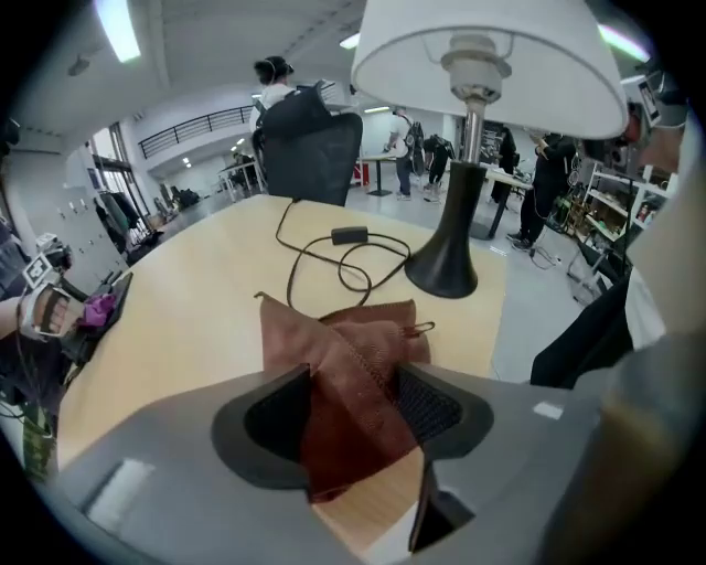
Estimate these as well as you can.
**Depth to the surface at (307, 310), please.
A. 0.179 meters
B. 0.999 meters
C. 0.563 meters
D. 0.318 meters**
A

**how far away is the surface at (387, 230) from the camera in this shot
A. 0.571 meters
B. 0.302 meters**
B

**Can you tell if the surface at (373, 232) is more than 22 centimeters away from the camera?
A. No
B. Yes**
B

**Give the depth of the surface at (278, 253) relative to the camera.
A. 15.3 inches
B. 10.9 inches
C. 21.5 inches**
B

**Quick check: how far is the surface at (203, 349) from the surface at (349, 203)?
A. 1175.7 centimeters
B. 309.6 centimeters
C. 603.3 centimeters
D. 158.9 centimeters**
B

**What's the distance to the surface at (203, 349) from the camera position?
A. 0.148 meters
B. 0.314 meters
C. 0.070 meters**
A

